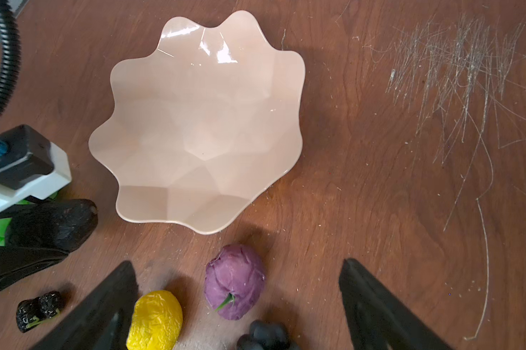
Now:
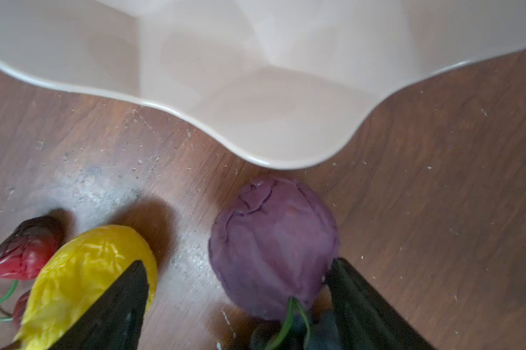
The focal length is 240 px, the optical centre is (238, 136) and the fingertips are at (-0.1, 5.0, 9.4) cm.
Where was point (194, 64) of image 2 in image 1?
[187, 201]
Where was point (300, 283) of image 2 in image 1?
[232, 285]
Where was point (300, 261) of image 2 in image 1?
[232, 276]
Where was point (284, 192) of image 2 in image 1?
[229, 249]
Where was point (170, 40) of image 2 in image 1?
[179, 193]
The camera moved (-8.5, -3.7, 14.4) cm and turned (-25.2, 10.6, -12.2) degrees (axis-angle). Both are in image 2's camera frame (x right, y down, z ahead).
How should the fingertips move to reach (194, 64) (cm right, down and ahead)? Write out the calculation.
Match in image 1: (187, 201)
Lens distortion: small
Without the rotation = (187, 201) rotated by (25.2, -10.6, 12.2) degrees = (137, 77)
Parallax in x = 137 − 194 = -57 px
Pixels from centre = 137 − 238 = -101 px
Depth = (focal length × move right − pixels from centre × move ahead) ÷ parallax = (240 × (-8.5) − (-101) × 14.4) ÷ (-57) = (-2040 − (-1454.4)) ÷ (-57) = -585.6 ÷ (-57) = 10.3 cm
Right of the camera = (x − centre x) × depth ÷ focal length = (194 − 238) × 10.3 ÷ 240 = -1.9 cm
Down from the camera = (y − centre y) × depth ÷ focal length = (64 − 136) × 10.3 ÷ 240 = -3.1 cm
Offset = (right, down, depth) − fingertips = (-1.9, -3.1, 10.3) − (-0.1, 5.0, 9.4) = (-1.8, -8.1, 0.9) cm
Between the fingers? no
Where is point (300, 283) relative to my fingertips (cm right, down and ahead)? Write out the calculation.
Match in image 1: (232, 285)
Lens distortion: small
Without the rotation = (232, 285) rotated by (25.2, -10.6, 12.2) degrees = (173, 158)
Parallax in x = 173 − 300 = -127 px
Pixels from centre = 173 − 238 = -65 px
Depth = (focal length × move right − pixels from centre × move ahead) ÷ parallax = (240 × (-8.5) − (-65) × 14.4) ÷ (-127) = (-2040 − (-936)) ÷ (-127) = -1104 ÷ (-127) = 8.7 cm
Right of the camera ≈ 2.3 cm
Down from the camera ≈ 5.0 cm
Offset = (right, down, depth) − fingertips = (2.3, 5.0, 8.7) − (-0.1, 5.0, 9.4) = (2.4, 0.0, -0.7) cm
Between the fingers? maybe
